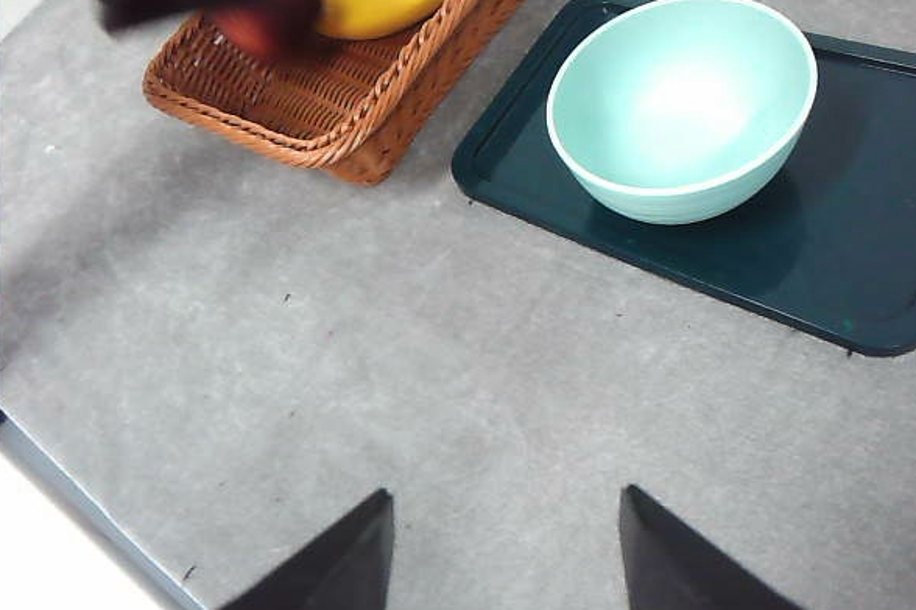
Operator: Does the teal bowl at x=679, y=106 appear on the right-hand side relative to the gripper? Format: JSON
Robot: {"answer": true}
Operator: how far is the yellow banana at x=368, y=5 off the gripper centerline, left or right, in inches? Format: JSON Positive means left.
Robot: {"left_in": 3.3}
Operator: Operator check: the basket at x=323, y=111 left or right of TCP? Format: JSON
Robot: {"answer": "left"}
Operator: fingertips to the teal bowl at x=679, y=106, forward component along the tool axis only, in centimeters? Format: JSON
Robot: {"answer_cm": 29.1}
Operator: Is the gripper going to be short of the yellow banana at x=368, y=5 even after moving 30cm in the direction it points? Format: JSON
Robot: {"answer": true}
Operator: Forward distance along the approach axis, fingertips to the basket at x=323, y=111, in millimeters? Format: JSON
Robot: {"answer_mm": 389}
